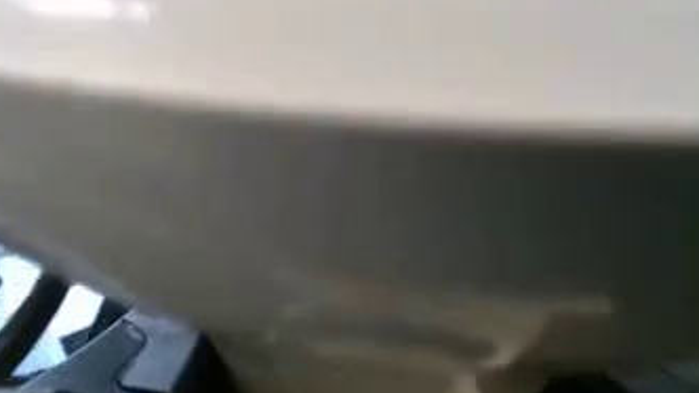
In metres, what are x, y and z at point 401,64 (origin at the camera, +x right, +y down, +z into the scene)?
(0.003, -0.009, 0.044)

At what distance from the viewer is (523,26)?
0.045 metres

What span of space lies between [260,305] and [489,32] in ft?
0.093

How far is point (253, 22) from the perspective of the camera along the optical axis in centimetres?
4.5

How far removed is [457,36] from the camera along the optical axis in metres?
0.045

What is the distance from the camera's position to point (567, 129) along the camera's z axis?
1.75 inches

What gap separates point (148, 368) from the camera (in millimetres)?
65

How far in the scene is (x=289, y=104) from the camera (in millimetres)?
44

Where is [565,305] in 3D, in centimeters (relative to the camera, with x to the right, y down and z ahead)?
(1.6, 0.8, 5.5)

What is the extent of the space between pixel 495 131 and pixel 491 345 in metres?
0.023

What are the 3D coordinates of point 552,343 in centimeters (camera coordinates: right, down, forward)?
(1.7, 1.2, 5.9)

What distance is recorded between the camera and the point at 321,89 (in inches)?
1.74

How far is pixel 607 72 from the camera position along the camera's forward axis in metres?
0.045

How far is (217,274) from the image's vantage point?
0.054 meters
